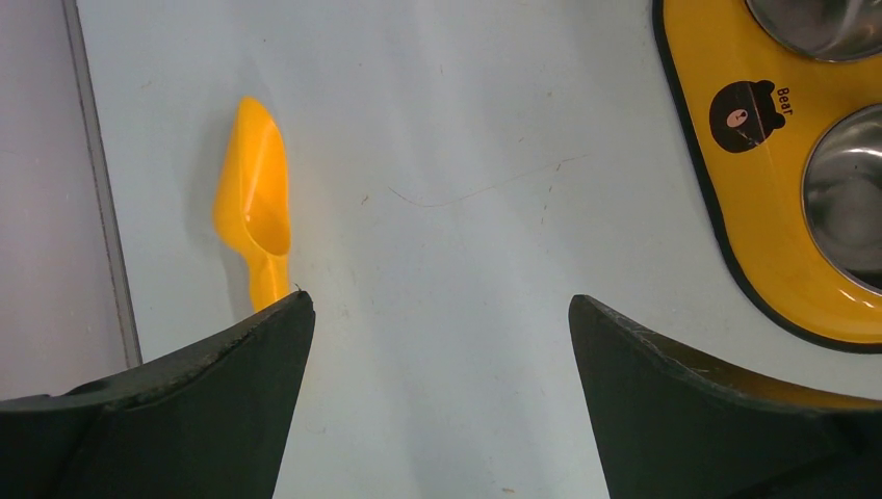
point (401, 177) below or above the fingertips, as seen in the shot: above
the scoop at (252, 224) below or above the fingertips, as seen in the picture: above
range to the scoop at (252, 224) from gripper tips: 0.219m
